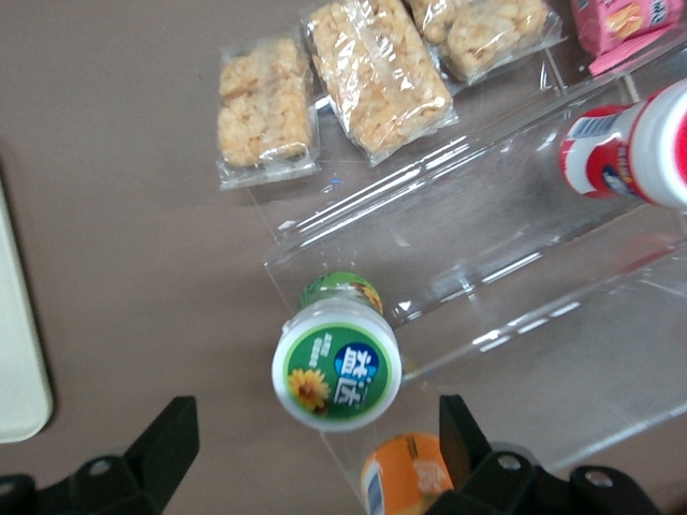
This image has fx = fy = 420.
For this image, determine the depth of the point at (356, 218). Answer in a sentence.

Looking through the camera, the point at (356, 218) is about 332 mm away.

Find the distance between the point at (369, 200) and the camera. Answer in a sentence.

The point at (369, 200) is at a depth of 329 mm.

Tell me how far into the scene the point at (4, 185) sits, measured from the camera. Answer in a sentence.

Seen from the camera, the point at (4, 185) lies at a depth of 331 mm.

